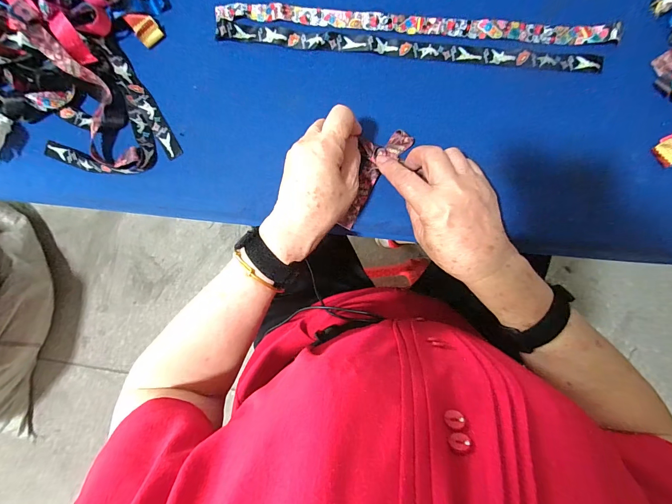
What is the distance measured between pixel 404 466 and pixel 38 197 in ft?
1.676

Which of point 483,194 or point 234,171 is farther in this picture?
point 234,171

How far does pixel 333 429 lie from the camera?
0.578 feet

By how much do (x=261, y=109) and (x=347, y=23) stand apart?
0.455 ft

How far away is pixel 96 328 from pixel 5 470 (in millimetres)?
672

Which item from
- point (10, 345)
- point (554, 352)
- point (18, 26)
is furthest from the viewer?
point (10, 345)

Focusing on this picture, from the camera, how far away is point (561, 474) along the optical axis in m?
0.171

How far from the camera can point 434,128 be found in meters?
0.376

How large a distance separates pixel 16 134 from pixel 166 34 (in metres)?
0.221

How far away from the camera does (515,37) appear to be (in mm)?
363

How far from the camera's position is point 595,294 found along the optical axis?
1.061 m

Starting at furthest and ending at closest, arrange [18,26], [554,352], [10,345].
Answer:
[10,345] > [18,26] > [554,352]

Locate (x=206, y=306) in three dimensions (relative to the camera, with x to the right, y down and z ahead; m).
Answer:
(-0.128, 0.054, 0.328)

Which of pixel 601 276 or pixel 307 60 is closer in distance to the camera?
pixel 307 60

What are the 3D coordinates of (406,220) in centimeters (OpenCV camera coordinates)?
(8.1, -3.5, 37.1)

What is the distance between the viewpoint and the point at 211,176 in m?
0.402

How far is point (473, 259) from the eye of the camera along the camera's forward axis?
1.012 ft

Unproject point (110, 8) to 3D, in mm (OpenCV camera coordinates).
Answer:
(-252, -273, 382)

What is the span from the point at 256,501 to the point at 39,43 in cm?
48.4

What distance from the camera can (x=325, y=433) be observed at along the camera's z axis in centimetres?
17.4

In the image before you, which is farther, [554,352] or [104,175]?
[104,175]

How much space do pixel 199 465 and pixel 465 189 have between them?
29.7 centimetres

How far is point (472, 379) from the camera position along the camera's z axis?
22.1 centimetres
